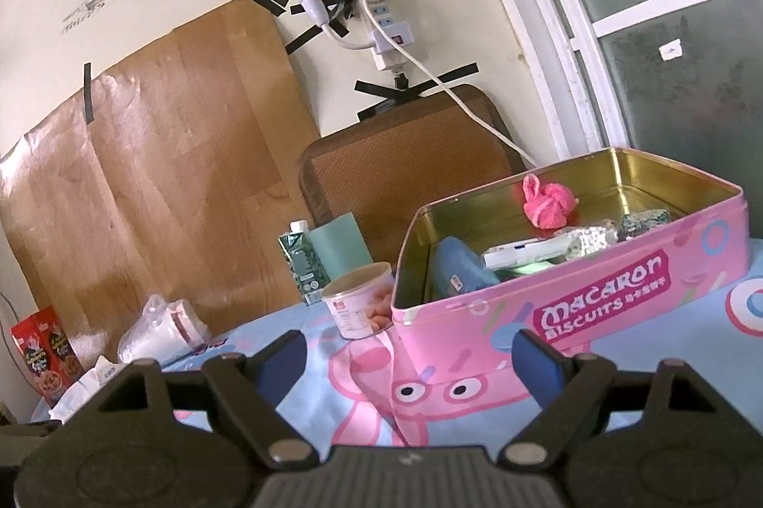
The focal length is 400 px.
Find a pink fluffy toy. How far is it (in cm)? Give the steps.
Location: (546, 206)
Endpoints: (536, 227), (553, 182)
Size in pixels = sqrt((553 - 536)^2 + (227 - 182)^2) = 48 px
Real size: about 6.0 cm
Depth = focal length * real size / size in pixels = 400 * 6.0 / 48 = 50.0 cm
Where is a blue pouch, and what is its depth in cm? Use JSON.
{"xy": [461, 270], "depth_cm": 35.2}
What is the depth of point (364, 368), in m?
0.334
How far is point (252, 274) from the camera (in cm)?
65.5
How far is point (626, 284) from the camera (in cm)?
24.2
